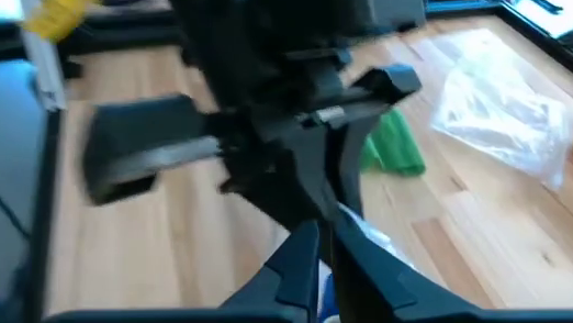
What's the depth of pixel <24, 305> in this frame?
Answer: It's about 26.5cm away.
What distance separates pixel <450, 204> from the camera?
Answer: That's 35.8cm.
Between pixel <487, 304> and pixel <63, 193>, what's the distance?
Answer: Around 39.5cm, point to point.
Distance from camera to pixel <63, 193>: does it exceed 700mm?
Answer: Nope
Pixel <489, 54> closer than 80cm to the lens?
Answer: Yep
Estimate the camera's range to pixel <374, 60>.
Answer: It's about 52.4cm away.
